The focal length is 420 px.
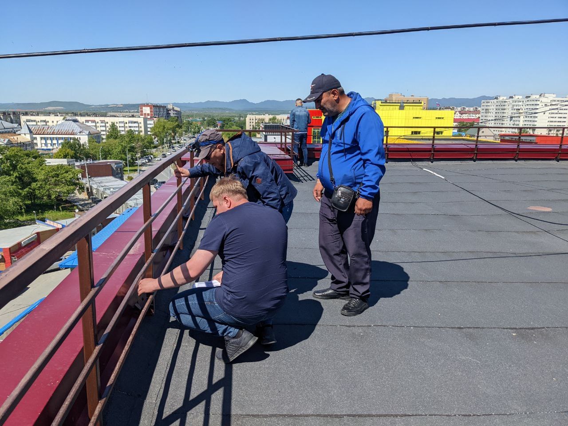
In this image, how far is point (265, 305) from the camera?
2.65 metres

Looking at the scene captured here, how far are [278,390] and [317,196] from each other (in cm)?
188

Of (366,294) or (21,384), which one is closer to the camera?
(21,384)

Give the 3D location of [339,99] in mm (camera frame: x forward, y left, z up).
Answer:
(3307, -432, 889)

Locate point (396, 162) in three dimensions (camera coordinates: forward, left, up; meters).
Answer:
(12.38, -3.28, 1.49)

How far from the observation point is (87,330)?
1.87 m

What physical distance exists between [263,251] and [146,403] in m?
1.06

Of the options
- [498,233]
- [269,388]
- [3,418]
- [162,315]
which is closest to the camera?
[3,418]

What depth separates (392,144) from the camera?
41.9 feet

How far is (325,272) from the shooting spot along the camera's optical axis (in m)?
4.40

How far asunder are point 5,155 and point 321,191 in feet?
228

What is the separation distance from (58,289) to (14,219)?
2245 inches

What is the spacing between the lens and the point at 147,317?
313 cm

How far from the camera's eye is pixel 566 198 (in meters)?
8.23

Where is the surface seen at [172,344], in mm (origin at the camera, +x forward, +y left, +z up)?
(2936, 774, -909)

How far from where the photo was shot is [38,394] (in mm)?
1793

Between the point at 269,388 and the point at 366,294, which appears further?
the point at 366,294

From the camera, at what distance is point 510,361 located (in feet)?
9.33

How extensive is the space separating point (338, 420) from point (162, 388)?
1.03 metres

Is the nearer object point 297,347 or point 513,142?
point 297,347

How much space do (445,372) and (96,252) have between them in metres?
2.67

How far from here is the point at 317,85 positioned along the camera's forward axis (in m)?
3.25

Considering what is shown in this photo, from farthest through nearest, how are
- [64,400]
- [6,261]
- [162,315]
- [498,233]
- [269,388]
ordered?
[6,261], [498,233], [162,315], [269,388], [64,400]
